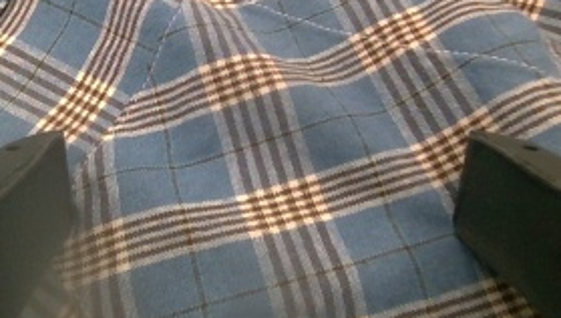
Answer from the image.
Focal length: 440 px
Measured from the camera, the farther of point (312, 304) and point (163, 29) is point (163, 29).
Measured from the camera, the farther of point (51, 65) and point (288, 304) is point (51, 65).
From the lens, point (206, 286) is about 3.7 inches away.
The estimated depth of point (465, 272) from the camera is 4.0 inches.
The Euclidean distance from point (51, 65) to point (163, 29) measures 1.5 inches.
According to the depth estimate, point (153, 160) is 4.4 inches from the camera.
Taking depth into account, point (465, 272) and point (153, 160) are 3.0 inches apart.
